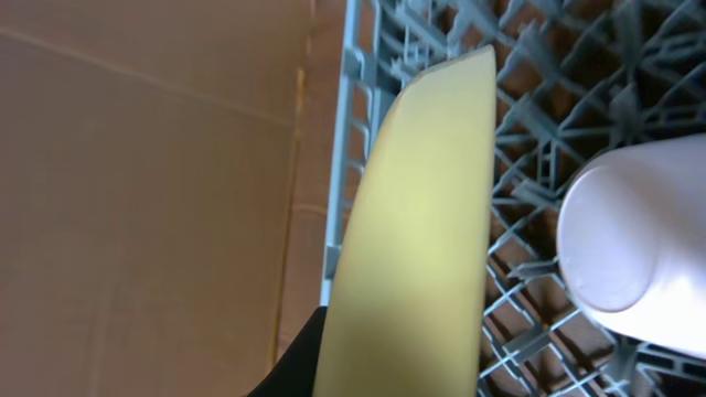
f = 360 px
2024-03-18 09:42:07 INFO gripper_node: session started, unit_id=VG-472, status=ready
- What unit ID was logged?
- VG-472
- i need the depth for the spot at pixel x=301, y=319
I need it in millimetres.
- 488 millimeters
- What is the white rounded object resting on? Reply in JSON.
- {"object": "white rounded object", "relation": "on", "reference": "grey rack"}
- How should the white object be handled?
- Grip it gently and lift it clear of the rack's prongs before moving it sideways.
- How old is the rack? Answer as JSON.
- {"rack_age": null, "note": "can't tell from the photo"}
